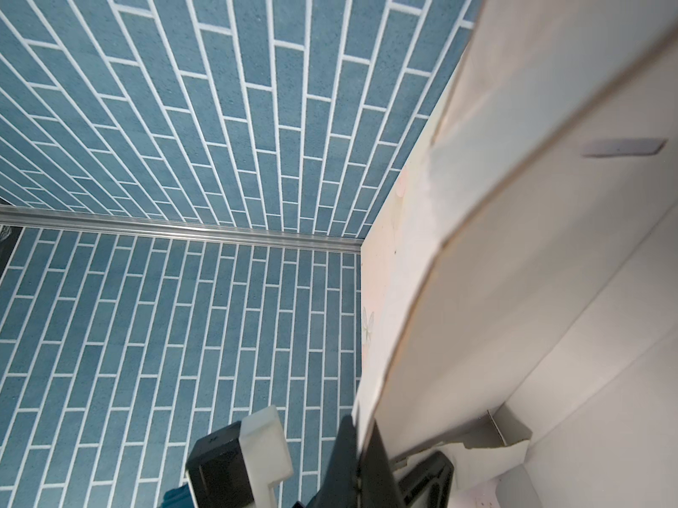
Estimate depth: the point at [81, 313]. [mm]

687mm

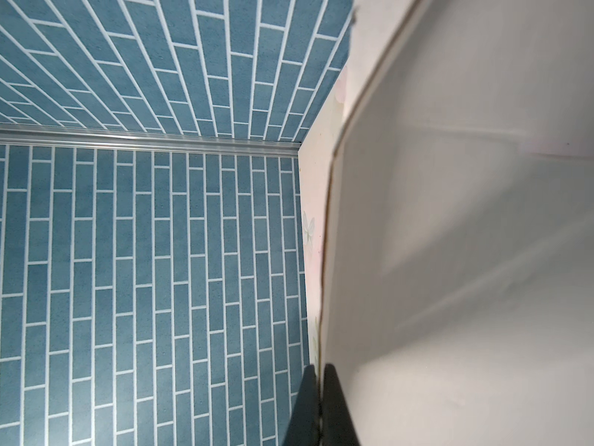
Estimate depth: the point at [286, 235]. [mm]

743mm

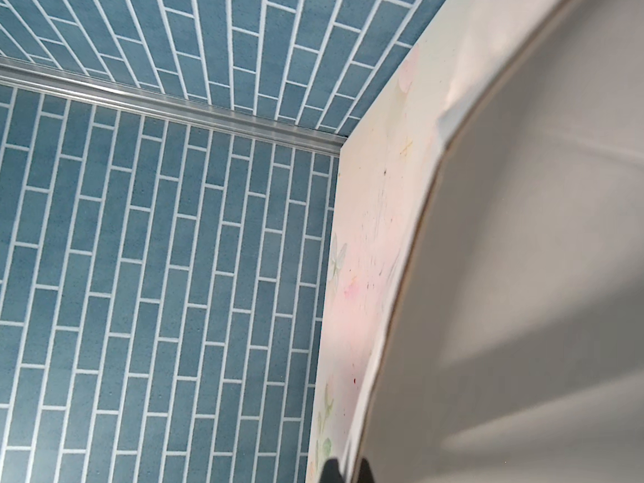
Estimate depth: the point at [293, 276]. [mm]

767mm

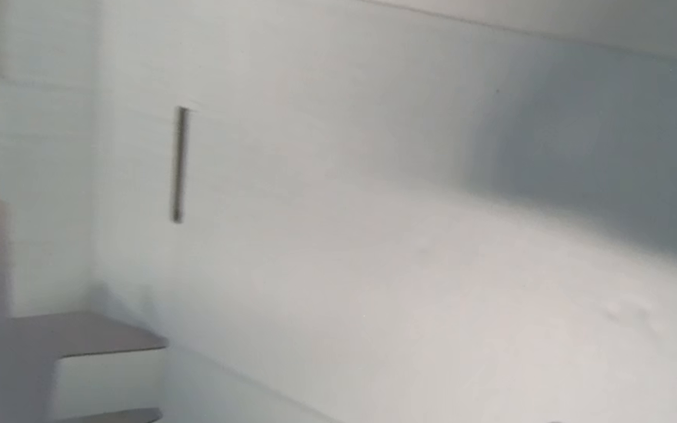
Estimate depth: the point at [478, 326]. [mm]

155mm

